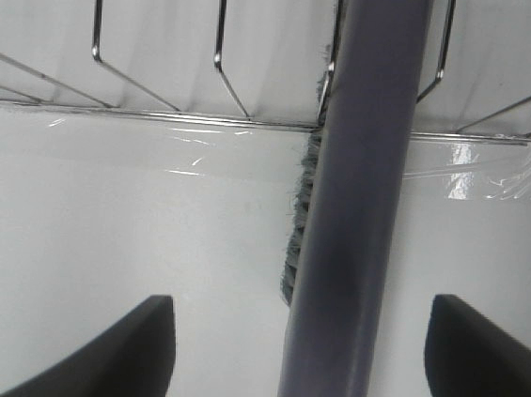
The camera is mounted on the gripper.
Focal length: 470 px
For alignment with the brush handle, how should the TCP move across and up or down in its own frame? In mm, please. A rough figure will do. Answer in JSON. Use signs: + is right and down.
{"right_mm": 29, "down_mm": -70}
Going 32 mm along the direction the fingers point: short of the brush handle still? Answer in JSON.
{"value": true}
